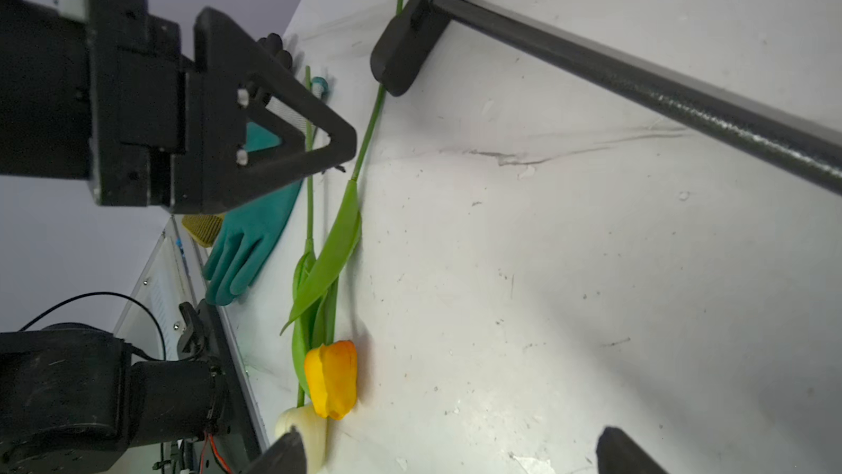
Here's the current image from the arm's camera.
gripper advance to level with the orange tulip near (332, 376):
0.104 meters
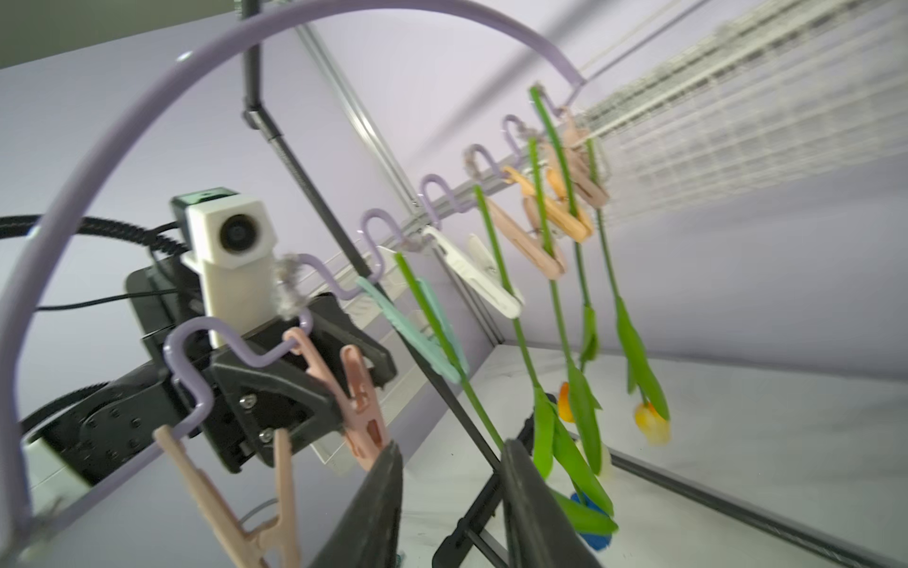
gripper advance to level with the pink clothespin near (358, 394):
0.063 meters
